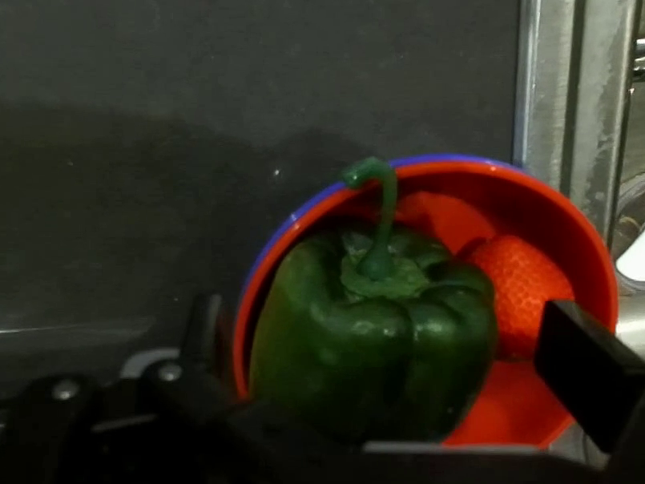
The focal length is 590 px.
Locate an orange-red fruit with one point.
=> (520,289)
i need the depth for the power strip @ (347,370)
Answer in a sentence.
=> I can't find the power strip in this picture.
the depth at point (145,153)? Answer in a sentence.
=> The estimated depth of point (145,153) from the camera is 22.8 cm.
Find a green bell pepper. Give the pixel, then the depth in cm.
=> (372,328), 17.0 cm
